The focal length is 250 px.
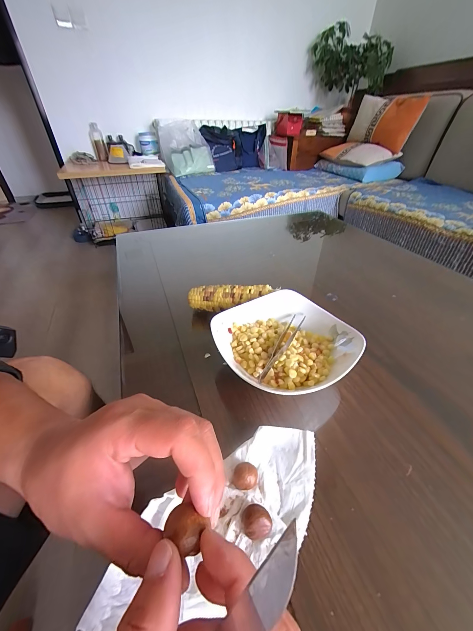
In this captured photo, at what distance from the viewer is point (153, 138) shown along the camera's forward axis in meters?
1.766

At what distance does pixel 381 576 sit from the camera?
0.200m

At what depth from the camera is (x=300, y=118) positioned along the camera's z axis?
2044 millimetres

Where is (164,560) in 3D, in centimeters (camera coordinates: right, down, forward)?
(-3.3, 11.4, 11.6)

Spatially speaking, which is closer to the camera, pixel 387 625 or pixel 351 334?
pixel 387 625

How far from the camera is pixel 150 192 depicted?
1.945 meters

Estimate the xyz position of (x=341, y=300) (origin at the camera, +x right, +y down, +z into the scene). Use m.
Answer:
(0.215, -0.031, 0.507)

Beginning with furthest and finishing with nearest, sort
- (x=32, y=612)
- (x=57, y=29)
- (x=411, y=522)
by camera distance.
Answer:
(x=57, y=29) → (x=32, y=612) → (x=411, y=522)

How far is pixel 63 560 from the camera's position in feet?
1.825

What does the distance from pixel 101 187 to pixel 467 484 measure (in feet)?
7.734

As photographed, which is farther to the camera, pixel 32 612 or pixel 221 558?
pixel 32 612

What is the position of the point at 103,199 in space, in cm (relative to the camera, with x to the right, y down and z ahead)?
(-102.4, -89.1, 191.0)

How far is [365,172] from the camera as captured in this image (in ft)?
5.665

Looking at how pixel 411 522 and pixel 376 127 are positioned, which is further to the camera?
pixel 376 127

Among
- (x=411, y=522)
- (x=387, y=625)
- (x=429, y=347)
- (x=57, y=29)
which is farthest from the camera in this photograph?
(x=57, y=29)

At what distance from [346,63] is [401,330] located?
102.52 inches

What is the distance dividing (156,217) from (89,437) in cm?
227.1

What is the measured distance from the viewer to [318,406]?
0.325 metres

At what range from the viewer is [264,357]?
1.091 ft

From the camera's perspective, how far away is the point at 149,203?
2026mm

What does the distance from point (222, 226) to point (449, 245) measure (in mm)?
996

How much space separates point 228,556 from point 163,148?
2.191 m

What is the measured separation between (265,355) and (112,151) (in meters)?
2.043
